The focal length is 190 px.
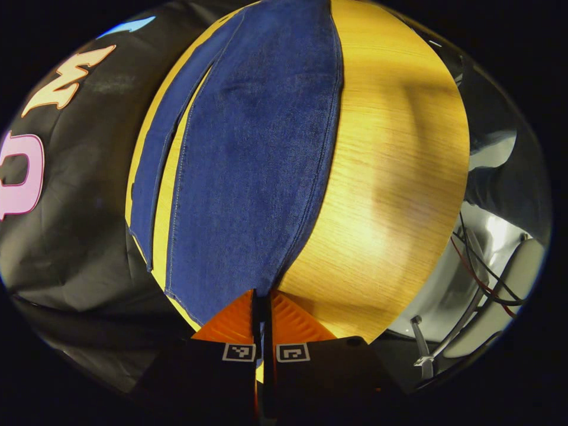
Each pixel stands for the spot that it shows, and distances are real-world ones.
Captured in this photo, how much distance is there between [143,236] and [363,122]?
0.395 meters

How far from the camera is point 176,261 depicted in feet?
0.694

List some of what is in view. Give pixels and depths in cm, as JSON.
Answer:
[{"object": "jeans", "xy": [249, 171], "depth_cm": 13.6}, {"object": "table", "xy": [391, 177], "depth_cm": 8.4}]

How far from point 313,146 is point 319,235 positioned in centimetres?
6.0

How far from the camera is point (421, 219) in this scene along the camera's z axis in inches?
3.01

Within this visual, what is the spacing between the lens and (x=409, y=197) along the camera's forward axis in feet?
0.261

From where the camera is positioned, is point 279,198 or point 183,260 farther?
point 183,260

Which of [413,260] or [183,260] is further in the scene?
[183,260]

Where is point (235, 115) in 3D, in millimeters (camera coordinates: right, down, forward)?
(-41, -100, 144)

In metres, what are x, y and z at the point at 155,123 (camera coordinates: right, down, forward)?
(-0.252, -0.210, 0.276)

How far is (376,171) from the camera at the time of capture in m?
0.089

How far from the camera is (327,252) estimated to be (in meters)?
0.107

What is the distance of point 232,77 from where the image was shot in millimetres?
145

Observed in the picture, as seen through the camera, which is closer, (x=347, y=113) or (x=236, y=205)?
(x=347, y=113)

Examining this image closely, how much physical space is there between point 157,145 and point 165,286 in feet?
0.908

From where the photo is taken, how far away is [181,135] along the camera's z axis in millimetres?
208

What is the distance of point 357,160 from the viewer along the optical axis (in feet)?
0.307

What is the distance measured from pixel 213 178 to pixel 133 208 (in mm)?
335
